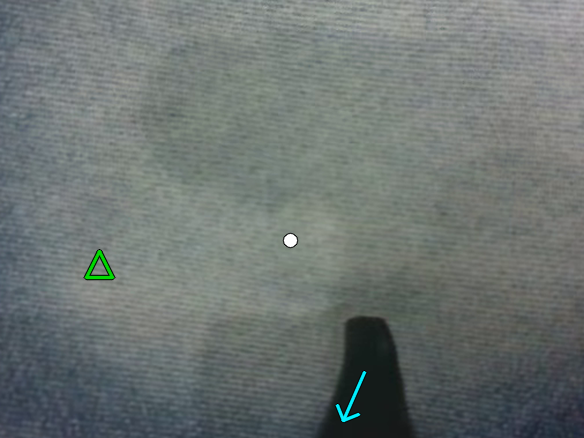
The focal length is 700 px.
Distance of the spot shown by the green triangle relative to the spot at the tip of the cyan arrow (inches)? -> 2.6
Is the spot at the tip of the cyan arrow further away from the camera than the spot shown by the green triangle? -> no
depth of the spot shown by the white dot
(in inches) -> 5.5
